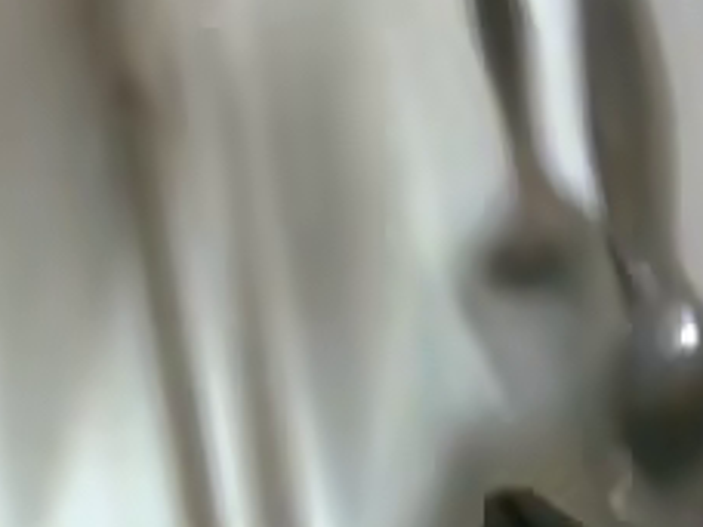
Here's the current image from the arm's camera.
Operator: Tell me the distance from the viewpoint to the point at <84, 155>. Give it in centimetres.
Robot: The camera is 24.9 centimetres from the point at <84, 155>.
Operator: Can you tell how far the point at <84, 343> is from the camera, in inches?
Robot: Maybe 9.5 inches.
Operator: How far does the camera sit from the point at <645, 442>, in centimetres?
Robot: 19.6 centimetres from the camera.
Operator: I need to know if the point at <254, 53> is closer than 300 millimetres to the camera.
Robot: yep
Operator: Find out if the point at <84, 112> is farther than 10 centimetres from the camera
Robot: yep
